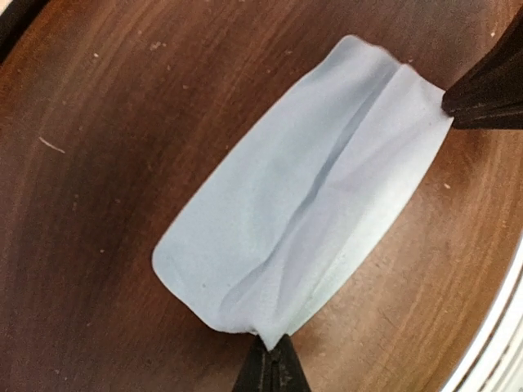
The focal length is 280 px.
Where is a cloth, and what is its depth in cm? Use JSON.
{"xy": [302, 199], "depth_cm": 10.0}
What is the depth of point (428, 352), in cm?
11.3
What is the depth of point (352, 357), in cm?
10.9
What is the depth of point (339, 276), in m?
0.10
